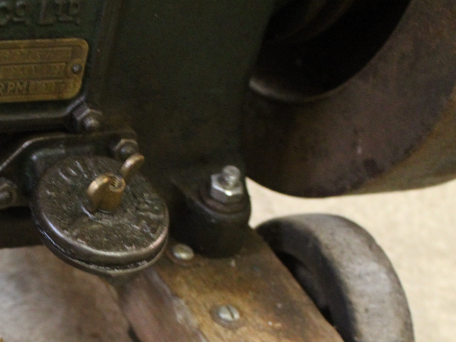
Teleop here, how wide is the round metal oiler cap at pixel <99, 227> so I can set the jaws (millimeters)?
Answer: 74
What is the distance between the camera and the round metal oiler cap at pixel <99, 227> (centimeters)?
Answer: 78.7
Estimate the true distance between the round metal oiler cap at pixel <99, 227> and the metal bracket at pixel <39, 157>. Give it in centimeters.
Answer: 5.4
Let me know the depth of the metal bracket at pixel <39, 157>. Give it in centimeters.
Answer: 80.8
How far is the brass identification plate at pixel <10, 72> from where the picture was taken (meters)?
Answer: 0.780
